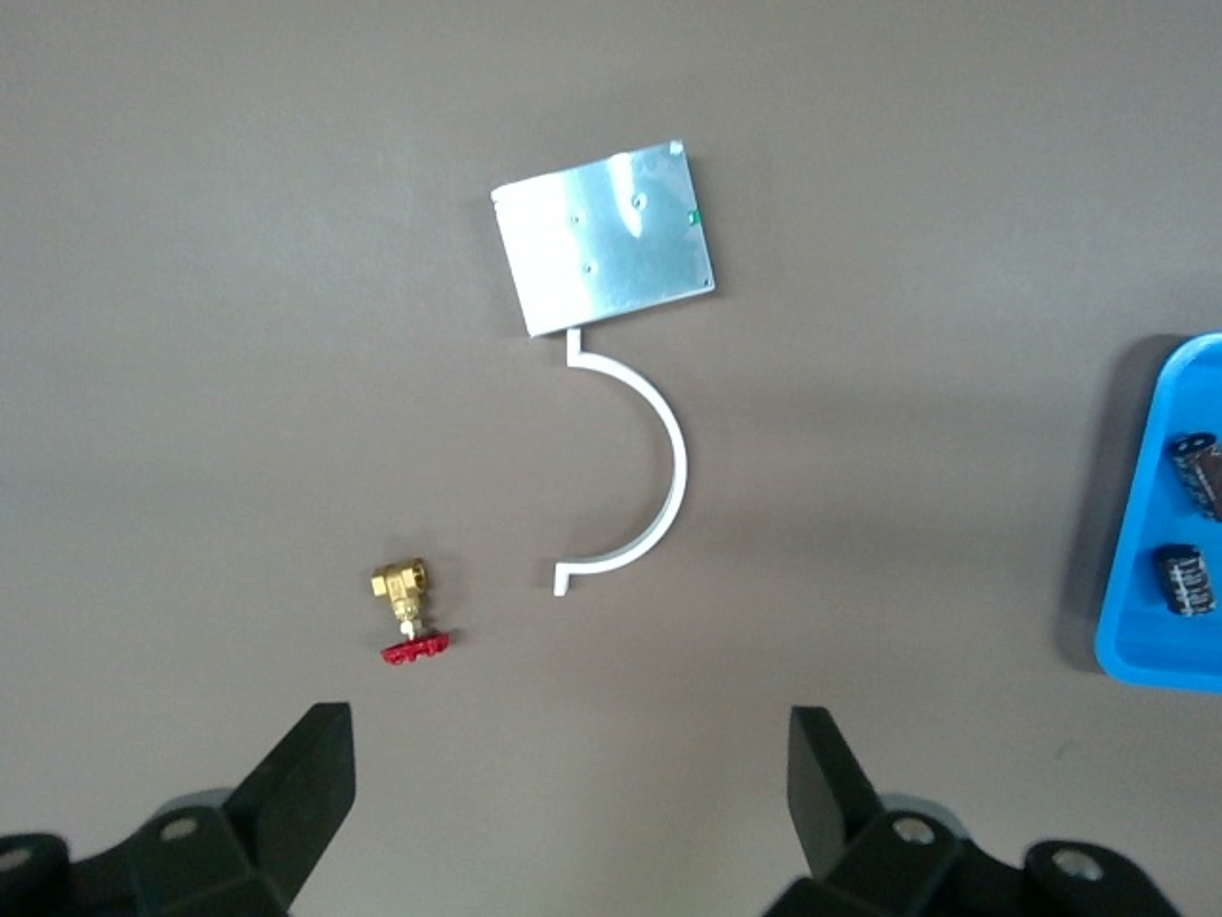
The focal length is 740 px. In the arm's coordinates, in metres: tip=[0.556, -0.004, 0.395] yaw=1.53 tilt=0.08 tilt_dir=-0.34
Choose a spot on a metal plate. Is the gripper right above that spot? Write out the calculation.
Metal plate: pixel (604, 237)
Where the gripper would land: (615, 463)
Offset right in the picture: about -0.002 m
Offset up in the picture: about 0.159 m
Picture right, in the arm's axes = (cos(yaw), sin(yaw)) = (cos(1.53), sin(1.53)) = (0.041, 0.999)
Picture up, in the arm's axes = (-sin(yaw), cos(yaw)) = (-0.999, 0.041)
Move = offset right * picture right + offset up * picture up = -0.002 * (0.041, 0.999) + 0.159 * (-0.999, 0.041) = (-0.159, 0.005) m
Goal = tip + move = (0.556, -0.004) + (-0.159, 0.005) = (0.397, 0.001) m
Length of the move = sqrt((-0.159)^2 + 0.005^2) = 0.159 m
Lined up (within 0.02 m)? 0.159 >= 0.02, so no
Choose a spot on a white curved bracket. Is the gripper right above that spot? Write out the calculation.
White curved bracket: pixel (617, 558)
Where the gripper would land: (615, 463)
Offset right in the picture: about 0.001 m
Offset up in the picture: about -0.068 m
Picture right, in the arm's axes = (cos(yaw), sin(yaw)) = (cos(1.53), sin(1.53)) = (0.041, 0.999)
Picture up, in the arm's axes = (-sin(yaw), cos(yaw)) = (-0.999, 0.041)
Move = offset right * picture right + offset up * picture up = 0.001 * (0.041, 0.999) + (-0.068) * (-0.999, 0.041) = (0.068, -0.002) m
Goal = tip + move = (0.556, -0.004) + (0.068, -0.002) = (0.624, -0.006) m
Length of the move = sqrt(0.068^2 + (-0.002)^2) = 0.068 m
Lined up (within 0.02 m)? 0.068 >= 0.02, so no
